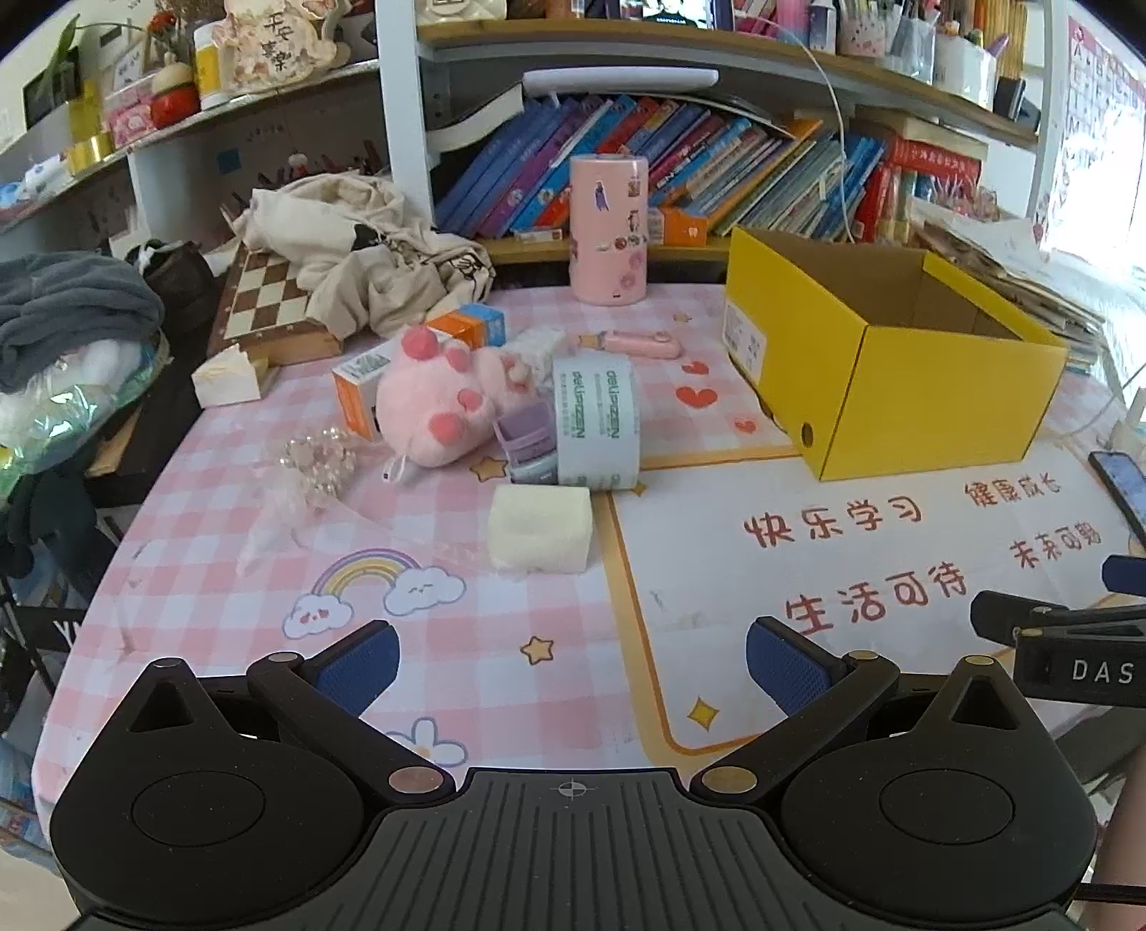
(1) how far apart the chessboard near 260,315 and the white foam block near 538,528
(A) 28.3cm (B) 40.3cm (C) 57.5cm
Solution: B
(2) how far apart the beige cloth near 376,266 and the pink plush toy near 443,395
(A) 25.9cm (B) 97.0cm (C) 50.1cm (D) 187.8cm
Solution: A
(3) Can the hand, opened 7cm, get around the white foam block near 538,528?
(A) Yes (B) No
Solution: A
